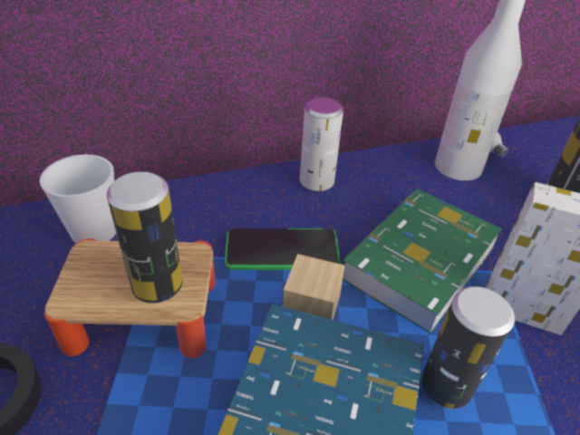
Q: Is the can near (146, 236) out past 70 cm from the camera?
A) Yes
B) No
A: B)
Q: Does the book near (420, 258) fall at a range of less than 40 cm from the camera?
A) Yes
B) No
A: B)
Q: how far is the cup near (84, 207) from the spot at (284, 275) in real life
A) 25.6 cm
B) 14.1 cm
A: A)
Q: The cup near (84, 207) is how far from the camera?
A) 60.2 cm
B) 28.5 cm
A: A)
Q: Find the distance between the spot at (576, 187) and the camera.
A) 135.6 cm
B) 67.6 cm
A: B)
